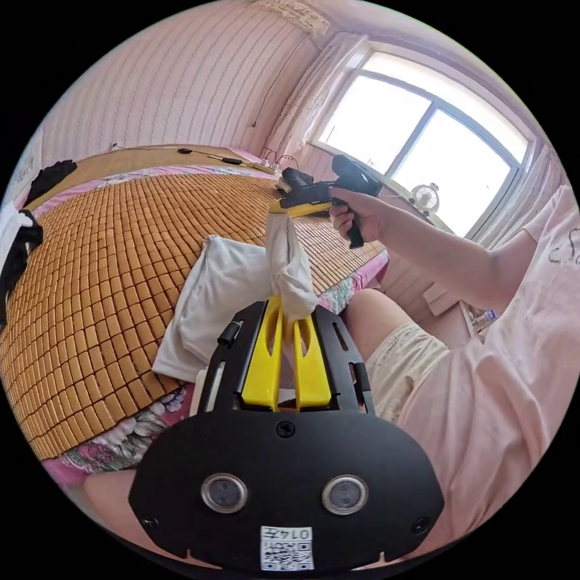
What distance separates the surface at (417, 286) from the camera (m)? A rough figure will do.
1.49m.
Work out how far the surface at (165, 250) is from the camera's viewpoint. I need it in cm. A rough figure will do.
34cm.
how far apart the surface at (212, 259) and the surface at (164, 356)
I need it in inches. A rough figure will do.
10in.
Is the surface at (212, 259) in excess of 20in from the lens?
No.
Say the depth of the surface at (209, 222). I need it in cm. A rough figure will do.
48cm.
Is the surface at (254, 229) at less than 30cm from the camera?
No.
